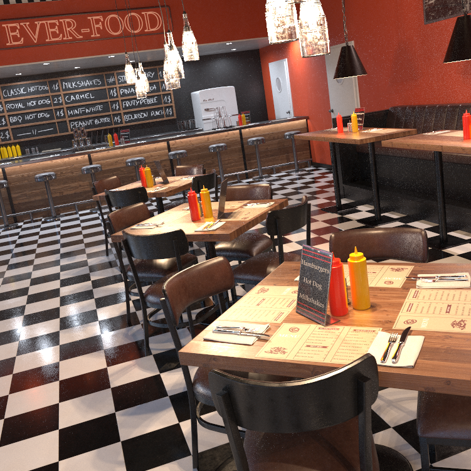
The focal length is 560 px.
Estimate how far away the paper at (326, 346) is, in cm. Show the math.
Edges: (256, 356), (380, 328)
True size ≈ 42.3 cm
Apparent size = √((380 − 256)² + (356 − 328)²) = 127 px
Distance = focal length × true size ÷ apparent size = 560 × 42.3 ÷ 127 = 186.5 cm
